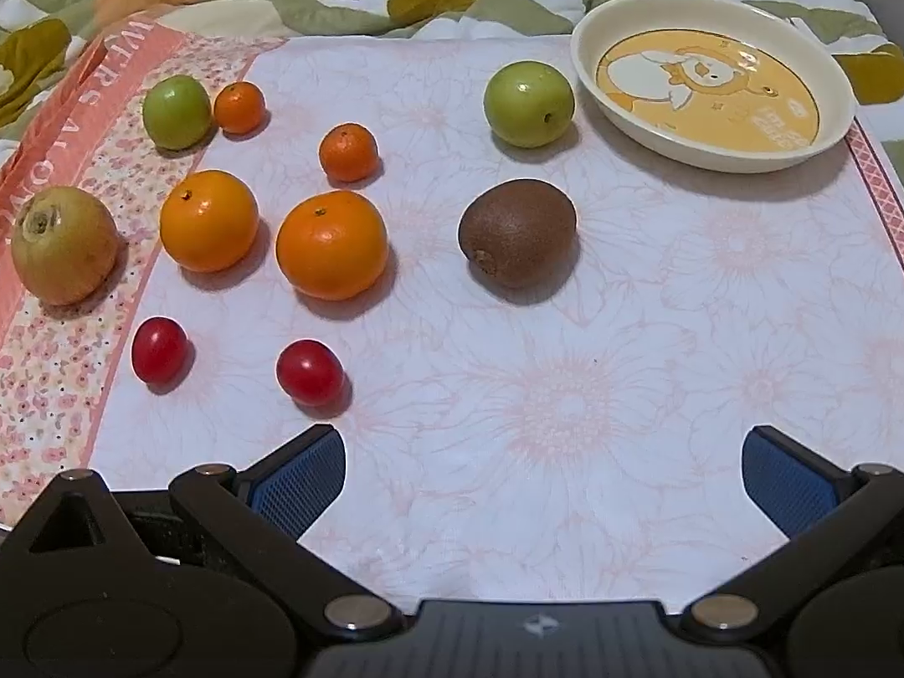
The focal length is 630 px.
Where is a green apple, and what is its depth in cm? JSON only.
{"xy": [531, 103], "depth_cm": 35.3}
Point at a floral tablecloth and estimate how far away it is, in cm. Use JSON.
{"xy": [613, 387], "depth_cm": 28.9}
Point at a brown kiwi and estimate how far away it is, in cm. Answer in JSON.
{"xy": [518, 238], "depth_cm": 29.8}
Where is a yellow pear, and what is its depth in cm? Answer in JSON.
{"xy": [63, 245], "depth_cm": 27.6}
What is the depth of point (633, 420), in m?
0.28
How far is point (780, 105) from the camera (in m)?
0.41
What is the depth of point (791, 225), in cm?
35.3
